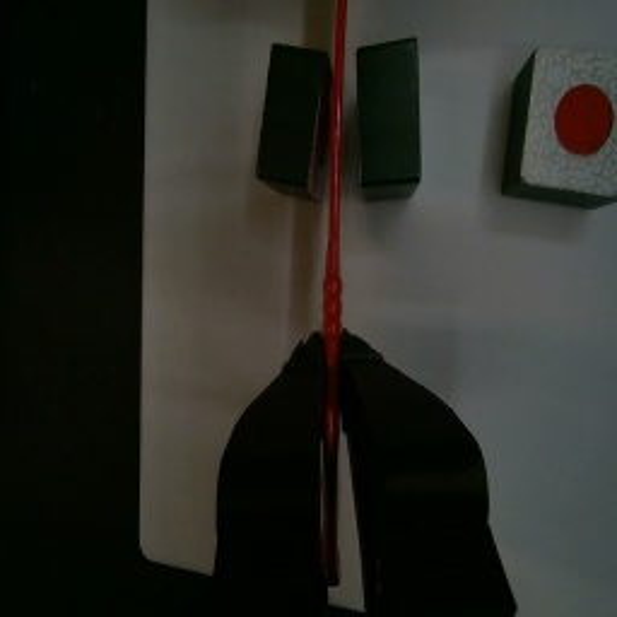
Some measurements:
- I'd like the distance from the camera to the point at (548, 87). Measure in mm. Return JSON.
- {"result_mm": 134}
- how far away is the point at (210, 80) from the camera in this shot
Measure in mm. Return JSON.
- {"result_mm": 184}
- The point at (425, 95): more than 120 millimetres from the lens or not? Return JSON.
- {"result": true}
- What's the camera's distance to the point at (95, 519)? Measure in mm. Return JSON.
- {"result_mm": 209}
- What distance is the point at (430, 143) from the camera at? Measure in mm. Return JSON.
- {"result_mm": 167}
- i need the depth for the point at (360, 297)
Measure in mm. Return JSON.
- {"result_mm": 176}
